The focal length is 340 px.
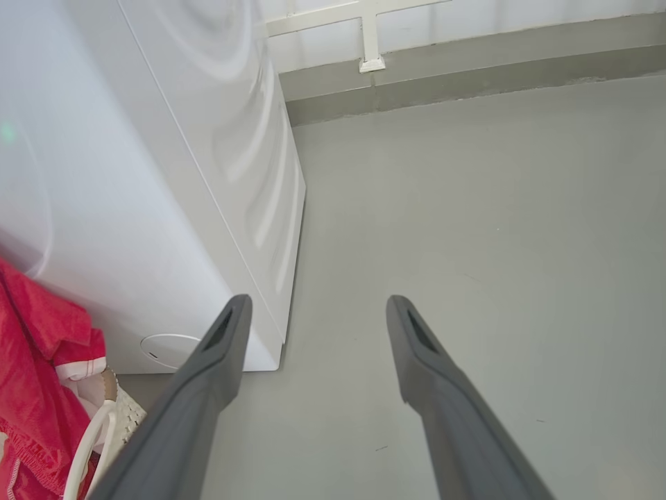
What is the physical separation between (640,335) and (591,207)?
245 millimetres

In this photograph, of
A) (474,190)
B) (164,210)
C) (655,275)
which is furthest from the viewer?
(474,190)

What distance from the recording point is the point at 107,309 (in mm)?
335

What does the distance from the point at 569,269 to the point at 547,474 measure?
0.292 metres

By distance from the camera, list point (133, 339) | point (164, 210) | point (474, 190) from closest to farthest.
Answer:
point (164, 210)
point (133, 339)
point (474, 190)

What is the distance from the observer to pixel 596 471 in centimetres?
32.6

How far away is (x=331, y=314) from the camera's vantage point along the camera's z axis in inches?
20.16

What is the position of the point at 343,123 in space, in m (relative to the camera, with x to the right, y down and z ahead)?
(0.025, -0.342, 0.963)

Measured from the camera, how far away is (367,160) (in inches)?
31.70

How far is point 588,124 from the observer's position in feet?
2.508

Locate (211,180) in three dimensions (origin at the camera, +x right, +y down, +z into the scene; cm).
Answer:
(-10.7, -6.1, 29.9)

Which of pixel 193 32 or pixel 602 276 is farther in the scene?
pixel 602 276

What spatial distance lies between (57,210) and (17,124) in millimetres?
65

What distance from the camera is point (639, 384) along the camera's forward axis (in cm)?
38.0

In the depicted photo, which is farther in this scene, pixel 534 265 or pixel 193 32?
pixel 534 265

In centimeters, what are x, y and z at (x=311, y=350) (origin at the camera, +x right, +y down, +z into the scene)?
(-3.1, 14.3, 47.2)

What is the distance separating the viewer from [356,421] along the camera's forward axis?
0.394 metres

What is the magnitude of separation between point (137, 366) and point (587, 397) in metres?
0.549

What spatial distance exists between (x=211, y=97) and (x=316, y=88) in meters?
0.733

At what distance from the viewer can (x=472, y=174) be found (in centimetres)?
70.6

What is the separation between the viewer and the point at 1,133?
0.220 meters

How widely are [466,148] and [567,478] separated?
63.2 cm

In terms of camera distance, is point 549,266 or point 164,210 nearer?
point 164,210
